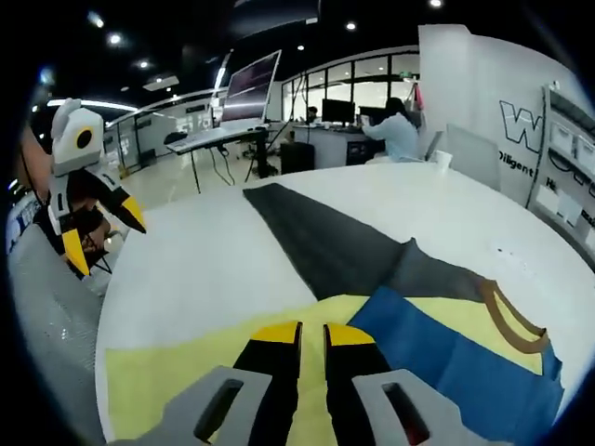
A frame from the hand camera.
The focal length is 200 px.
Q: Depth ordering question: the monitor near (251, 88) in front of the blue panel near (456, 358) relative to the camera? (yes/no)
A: no
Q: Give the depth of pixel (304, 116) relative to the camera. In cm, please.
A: 478.8 centimetres
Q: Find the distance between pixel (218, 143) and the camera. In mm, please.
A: 435 millimetres
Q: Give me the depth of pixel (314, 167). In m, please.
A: 2.458 metres
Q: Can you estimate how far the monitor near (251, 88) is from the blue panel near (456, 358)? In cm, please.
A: 73.0 centimetres
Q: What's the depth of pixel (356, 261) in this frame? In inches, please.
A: 8.5 inches
